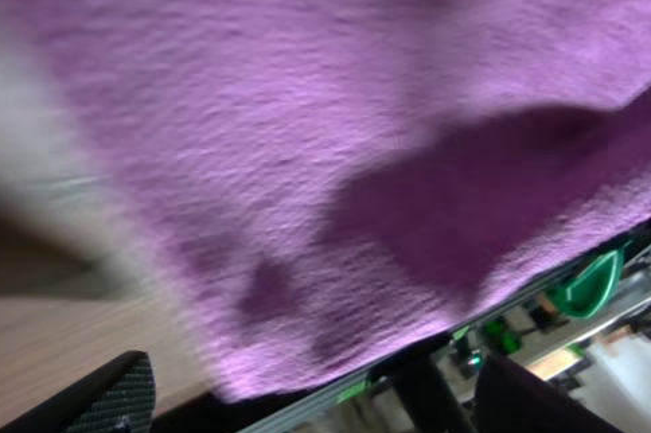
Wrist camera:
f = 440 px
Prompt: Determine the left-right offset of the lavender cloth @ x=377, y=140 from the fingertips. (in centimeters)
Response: right by 1.4

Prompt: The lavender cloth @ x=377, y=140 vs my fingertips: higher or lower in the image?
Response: higher

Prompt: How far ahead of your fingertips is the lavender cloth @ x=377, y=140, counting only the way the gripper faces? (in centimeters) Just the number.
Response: 1.6

